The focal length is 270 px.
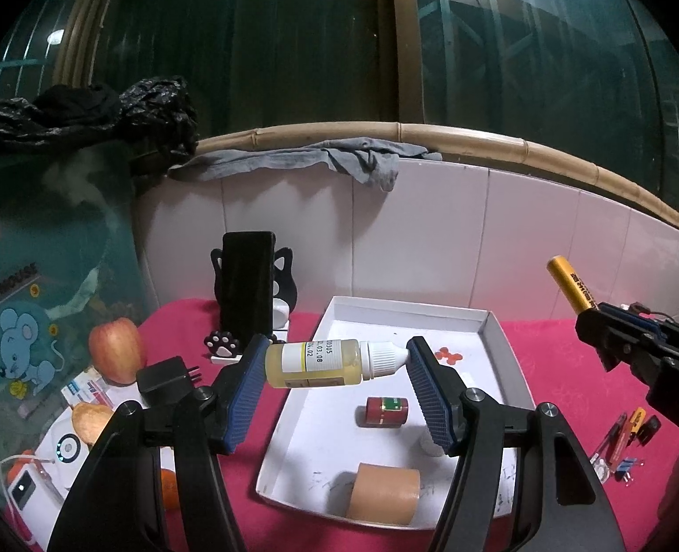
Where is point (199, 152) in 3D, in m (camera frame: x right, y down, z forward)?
(-0.222, -0.197, 0.359)

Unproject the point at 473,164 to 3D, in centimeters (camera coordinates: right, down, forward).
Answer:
(20.6, -17.0, 35.7)

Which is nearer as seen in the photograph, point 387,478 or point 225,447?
point 225,447

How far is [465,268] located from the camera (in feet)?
1.271

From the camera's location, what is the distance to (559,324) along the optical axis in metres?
0.384

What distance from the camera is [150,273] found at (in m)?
0.442

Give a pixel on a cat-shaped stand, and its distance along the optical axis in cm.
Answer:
(248, 287), 34.0 cm

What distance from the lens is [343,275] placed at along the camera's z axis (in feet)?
1.343

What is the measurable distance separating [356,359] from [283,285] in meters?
0.290

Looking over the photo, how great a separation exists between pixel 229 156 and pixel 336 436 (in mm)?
388

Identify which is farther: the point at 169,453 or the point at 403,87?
the point at 403,87

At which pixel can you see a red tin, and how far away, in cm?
(386,412), 23.7 cm

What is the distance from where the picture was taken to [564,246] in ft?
1.150

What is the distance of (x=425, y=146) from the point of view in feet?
1.152

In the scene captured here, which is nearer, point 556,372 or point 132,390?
point 132,390

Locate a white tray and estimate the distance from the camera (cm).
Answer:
(504, 345), 31.1 cm

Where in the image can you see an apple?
[115,349]

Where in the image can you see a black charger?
(164, 378)

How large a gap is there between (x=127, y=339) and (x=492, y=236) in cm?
52.1

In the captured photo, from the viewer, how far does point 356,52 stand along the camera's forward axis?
0.412m

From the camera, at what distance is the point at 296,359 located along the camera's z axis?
0.341 feet

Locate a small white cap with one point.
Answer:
[429,444]

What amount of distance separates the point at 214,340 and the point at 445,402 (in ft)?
0.985
